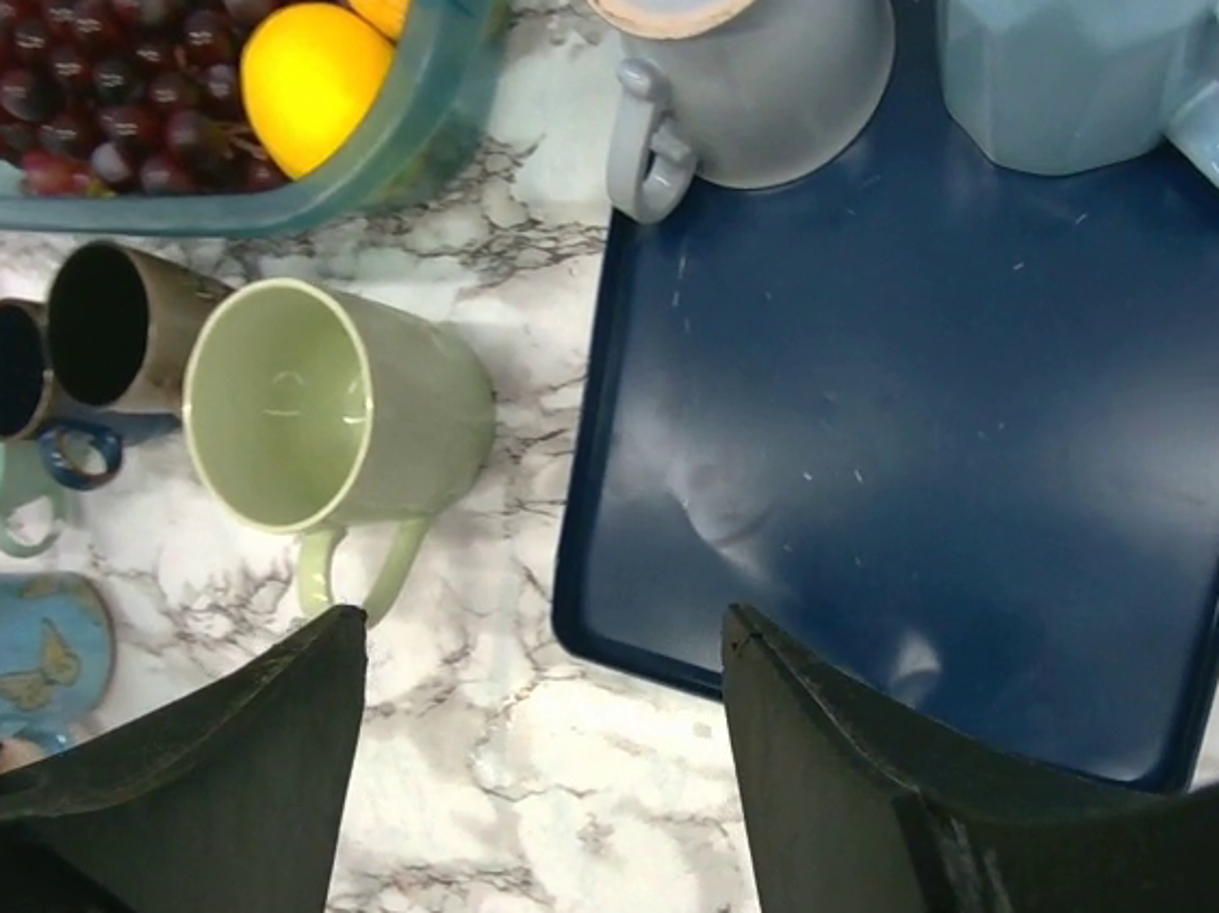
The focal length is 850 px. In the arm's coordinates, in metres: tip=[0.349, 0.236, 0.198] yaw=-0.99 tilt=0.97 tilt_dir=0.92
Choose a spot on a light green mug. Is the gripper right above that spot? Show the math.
Light green mug: at (337, 410)
Going straight down, the gripper lands at: (776, 575)
Gap right in the picture: about -0.177 m
Gap up in the picture: about 0.068 m
Picture right, in the arm's axes = (cos(yaw), sin(yaw)) = (cos(-0.99), sin(-0.99)) = (0.549, -0.836)
Picture up, in the arm's axes = (-sin(yaw), cos(yaw)) = (0.836, 0.549)
Move = gap right * picture right + gap up * picture up = -0.177 * (0.549, -0.836) + 0.068 * (0.836, 0.549) = (-0.040, 0.185) m
Target = tip + move = (0.349, 0.236) + (-0.040, 0.185) = (0.309, 0.421) m
Length of the move = sqrt((-0.040)^2 + 0.185^2) = 0.189 m
Lined up (within 0.02 m)? 0.189 >= 0.02, so no
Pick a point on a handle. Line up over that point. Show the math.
Handle: at (649, 157)
Going straight down, the gripper lands at: (776, 575)
Gap right in the picture: about -0.029 m
Gap up in the picture: about 0.141 m
Picture right, in the arm's axes = (cos(yaw), sin(yaw)) = (cos(-0.99), sin(-0.99)) = (0.549, -0.836)
Picture up, in the arm's axes = (-sin(yaw), cos(yaw)) = (0.836, 0.549)
Move = gap right * picture right + gap up * picture up = -0.029 * (0.549, -0.836) + 0.141 * (0.836, 0.549) = (0.102, 0.102) m
Target = tip + move = (0.349, 0.236) + (0.102, 0.102) = (0.451, 0.338) m
Length of the move = sqrt(0.102^2 + 0.102^2) = 0.144 m
Already lined up (within 0.02 m)? 0.144 >= 0.02, so no
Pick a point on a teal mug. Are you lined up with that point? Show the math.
Teal mug: at (3, 656)
Going straight down, the gripper lands at: (776, 575)
Gap right in the picture: about -0.356 m
Gap up in the picture: about -0.040 m
Picture right, in the arm's axes = (cos(yaw), sin(yaw)) = (cos(-0.99), sin(-0.99)) = (0.549, -0.836)
Picture up, in the arm's axes = (-sin(yaw), cos(yaw)) = (0.836, 0.549)
Move = gap right * picture right + gap up * picture up = -0.356 * (0.549, -0.836) + (-0.040) * (0.836, 0.549) = (-0.229, 0.276) m
Target = tip + move = (0.349, 0.236) + (-0.229, 0.276) = (0.120, 0.512) m
Length of the move = sqrt((-0.229)^2 + 0.276^2) = 0.359 m
Lined up (within 0.02 m)? 0.359 >= 0.02, so no
